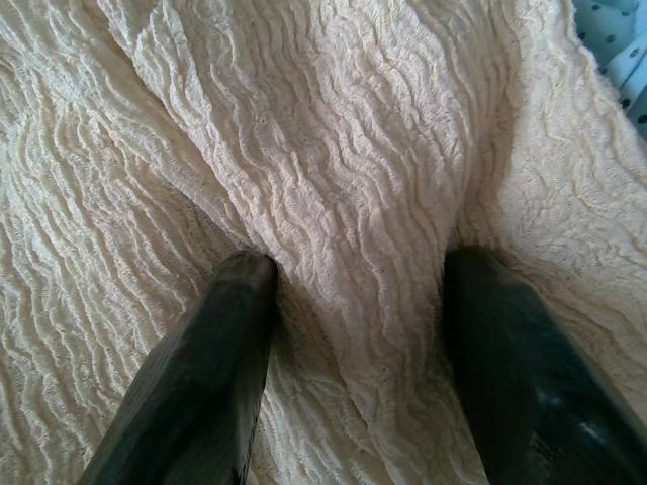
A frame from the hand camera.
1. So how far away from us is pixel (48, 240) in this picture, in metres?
I'd say 0.091 metres.
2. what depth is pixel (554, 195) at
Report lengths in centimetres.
Roughly 8.6 centimetres.
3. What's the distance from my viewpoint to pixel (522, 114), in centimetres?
8.3 centimetres or so.
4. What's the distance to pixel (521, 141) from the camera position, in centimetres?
I'd say 8.6 centimetres.
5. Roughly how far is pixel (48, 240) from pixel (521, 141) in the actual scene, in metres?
roughly 0.106 metres
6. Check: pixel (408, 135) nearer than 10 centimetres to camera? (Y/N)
Y.
